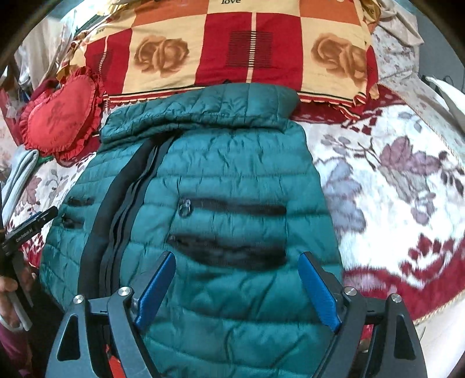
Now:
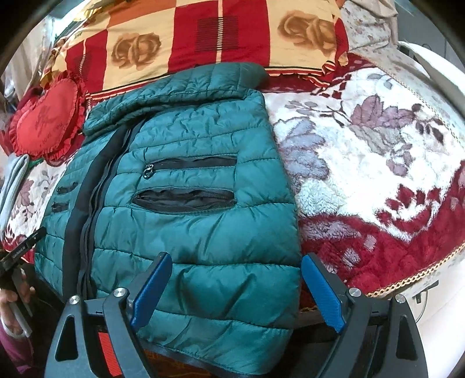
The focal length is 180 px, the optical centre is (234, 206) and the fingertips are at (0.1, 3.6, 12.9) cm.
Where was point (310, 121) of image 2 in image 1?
[347, 163]
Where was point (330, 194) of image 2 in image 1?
[365, 247]
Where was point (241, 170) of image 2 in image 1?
[292, 224]
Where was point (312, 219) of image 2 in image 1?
[349, 272]
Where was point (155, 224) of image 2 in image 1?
[199, 277]
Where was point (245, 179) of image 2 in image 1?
[296, 235]
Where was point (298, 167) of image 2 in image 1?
[338, 217]
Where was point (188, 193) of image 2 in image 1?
[238, 247]
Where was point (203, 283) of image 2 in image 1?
[254, 340]
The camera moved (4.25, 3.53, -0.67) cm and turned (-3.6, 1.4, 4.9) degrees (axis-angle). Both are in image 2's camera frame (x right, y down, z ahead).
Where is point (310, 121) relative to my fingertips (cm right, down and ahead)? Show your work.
Match in image 1: (347, 163)
Lens distortion: too large to triangulate
Depth ≈ 23.3 cm
Right of the camera ≈ 11.6 cm
Down from the camera ≈ -12.9 cm
From the fingertips = (right, down, depth) − fingertips = (11.6, -12.9, 23.3) − (0.1, 3.6, 12.9) = (11.5, -16.5, 10.4) cm
Between the fingers? no
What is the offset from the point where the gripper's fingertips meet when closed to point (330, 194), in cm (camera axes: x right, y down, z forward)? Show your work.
Match in image 1: (365, 247)
Lens distortion: too large to triangulate
Depth ≈ 16.6 cm
Right of the camera ≈ 10.0 cm
Down from the camera ≈ -1.2 cm
From the fingertips = (right, down, depth) − fingertips = (10.0, -1.2, 16.6) − (0.1, 3.6, 12.9) = (9.9, -4.8, 3.7) cm
Between the fingers? no
